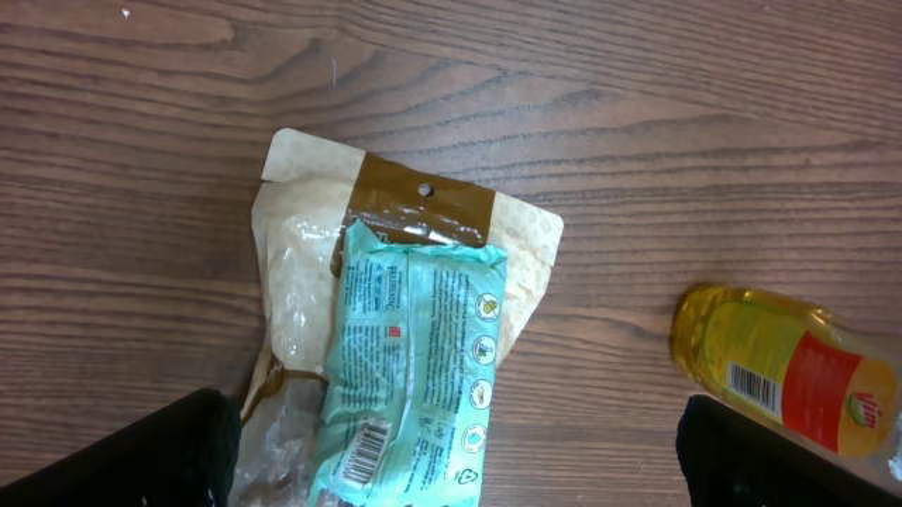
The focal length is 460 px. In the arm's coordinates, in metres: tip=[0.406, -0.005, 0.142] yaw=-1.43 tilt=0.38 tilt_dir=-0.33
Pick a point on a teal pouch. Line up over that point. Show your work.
Teal pouch: pixel (417, 311)
Where the gripper would land: (406, 302)
Error right in the picture ≈ 0.004 m
Error up in the picture ≈ -0.005 m
Picture right, in the arm's axes = (cos(yaw), sin(yaw)) = (cos(-1.43), sin(-1.43)) = (0.140, -0.990)
Picture up, in the arm's axes = (-sin(yaw), cos(yaw)) = (0.990, 0.140)
Move = error right × picture right + error up × picture up = 0.004 × (0.140, -0.990) + (-0.005) × (0.990, 0.140) = (-0.004, -0.005) m
Goal = tip + move = (0.406, -0.005) + (-0.004, -0.005) = (0.402, -0.010) m
Distance to move = √((-0.004)² + (-0.005)²) = 0.006 m
Already lined up (within 0.02 m)? 0.006 < 0.02, so yes
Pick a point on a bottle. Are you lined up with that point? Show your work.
Bottle: pixel (799, 372)
Where the gripper would land: (406, 302)
Error right in the picture ≈ 0.169 m
Error up in the picture ≈ -0.030 m
Picture right, in the arm's axes = (cos(yaw), sin(yaw)) = (cos(-1.43), sin(-1.43)) = (0.140, -0.990)
Picture up, in the arm's axes = (-sin(yaw), cos(yaw)) = (0.990, 0.140)
Move = error right × picture right + error up × picture up = 0.169 × (0.140, -0.990) + (-0.030) × (0.990, 0.140) = (-0.006, -0.172) m
Goal = tip + move = (0.406, -0.005) + (-0.006, -0.172) = (0.400, -0.177) m
Distance to move = √((-0.006)² + (-0.172)²) = 0.172 m
Lined up (within 0.02 m)? 0.172 ≥ 0.02, so no
